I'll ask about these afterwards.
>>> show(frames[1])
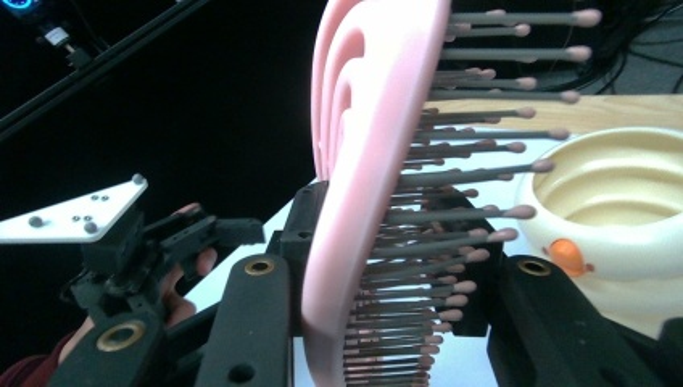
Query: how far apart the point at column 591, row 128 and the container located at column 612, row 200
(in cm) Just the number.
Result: 18
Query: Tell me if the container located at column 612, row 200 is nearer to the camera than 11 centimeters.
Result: no
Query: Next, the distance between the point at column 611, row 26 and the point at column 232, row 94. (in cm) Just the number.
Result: 143
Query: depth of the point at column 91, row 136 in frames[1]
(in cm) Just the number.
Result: 92
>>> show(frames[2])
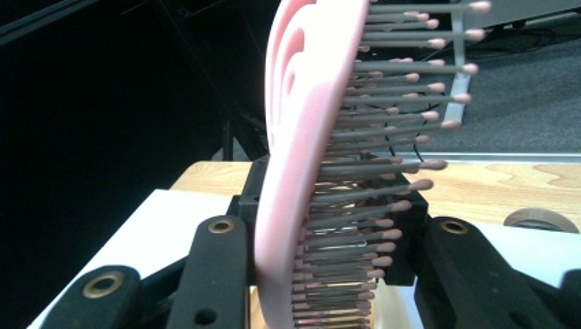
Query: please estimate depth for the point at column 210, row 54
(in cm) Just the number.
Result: 133
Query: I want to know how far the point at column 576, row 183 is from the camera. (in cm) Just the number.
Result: 27
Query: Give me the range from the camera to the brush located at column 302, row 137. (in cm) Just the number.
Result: 6
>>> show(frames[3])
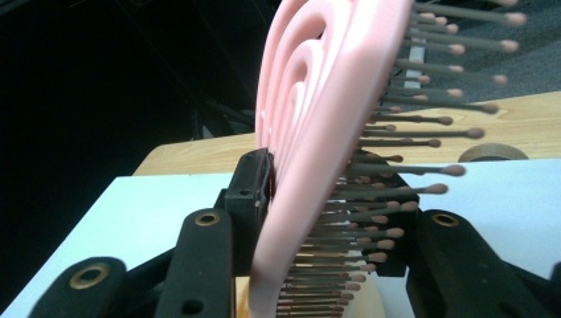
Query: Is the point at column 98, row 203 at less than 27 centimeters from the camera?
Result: no
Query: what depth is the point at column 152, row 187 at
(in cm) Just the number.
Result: 43
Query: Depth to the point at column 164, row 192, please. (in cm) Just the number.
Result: 41
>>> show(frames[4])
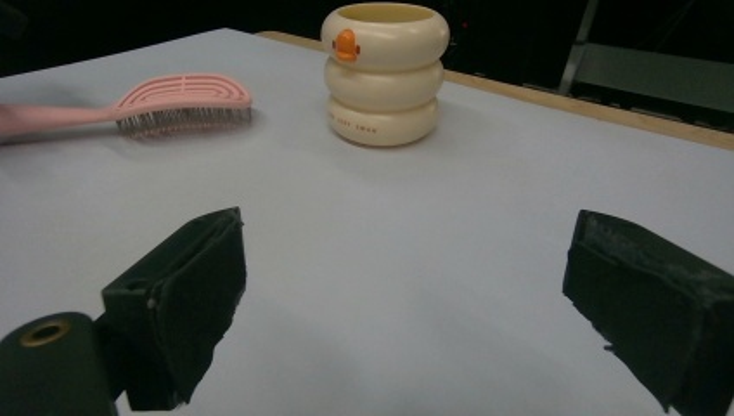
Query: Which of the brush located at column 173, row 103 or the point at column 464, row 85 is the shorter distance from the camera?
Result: brush located at column 173, row 103
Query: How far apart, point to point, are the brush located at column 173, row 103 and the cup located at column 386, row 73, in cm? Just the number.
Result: 19
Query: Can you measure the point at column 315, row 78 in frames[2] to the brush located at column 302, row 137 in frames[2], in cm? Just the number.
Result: 1
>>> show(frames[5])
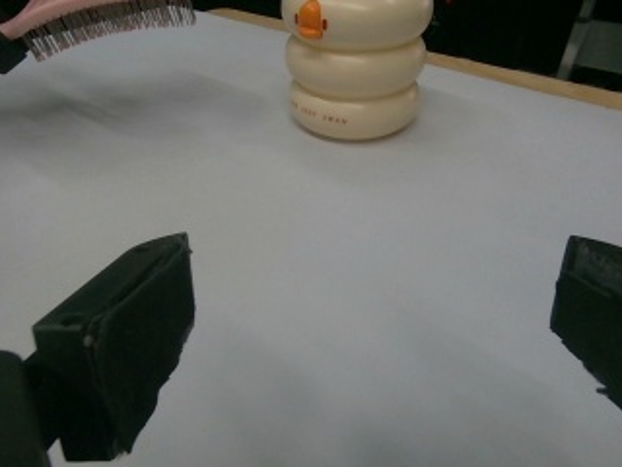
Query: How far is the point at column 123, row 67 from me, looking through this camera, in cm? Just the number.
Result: 45
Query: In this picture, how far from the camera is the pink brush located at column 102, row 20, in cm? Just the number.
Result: 30
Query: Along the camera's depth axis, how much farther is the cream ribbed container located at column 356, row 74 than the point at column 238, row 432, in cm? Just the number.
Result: 12
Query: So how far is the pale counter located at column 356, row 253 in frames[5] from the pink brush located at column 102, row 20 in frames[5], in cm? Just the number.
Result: 25
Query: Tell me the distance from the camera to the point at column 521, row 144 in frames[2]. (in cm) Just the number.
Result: 103
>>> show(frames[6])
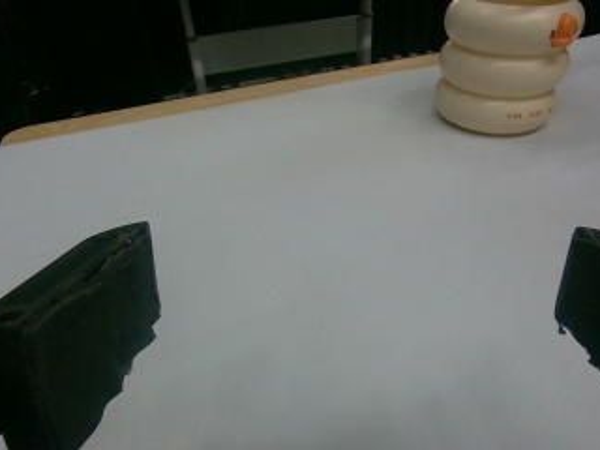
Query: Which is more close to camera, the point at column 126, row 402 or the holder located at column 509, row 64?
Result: point at column 126, row 402
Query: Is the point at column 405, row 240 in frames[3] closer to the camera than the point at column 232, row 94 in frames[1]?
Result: yes
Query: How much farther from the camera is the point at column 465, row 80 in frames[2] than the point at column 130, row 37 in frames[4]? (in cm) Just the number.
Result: 32
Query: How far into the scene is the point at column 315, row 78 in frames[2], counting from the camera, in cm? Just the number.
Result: 5
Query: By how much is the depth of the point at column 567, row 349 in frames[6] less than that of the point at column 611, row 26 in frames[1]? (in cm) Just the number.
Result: 116
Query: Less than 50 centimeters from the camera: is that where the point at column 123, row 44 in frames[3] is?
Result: no
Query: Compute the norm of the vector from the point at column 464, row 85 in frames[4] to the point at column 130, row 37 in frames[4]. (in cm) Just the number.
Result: 109
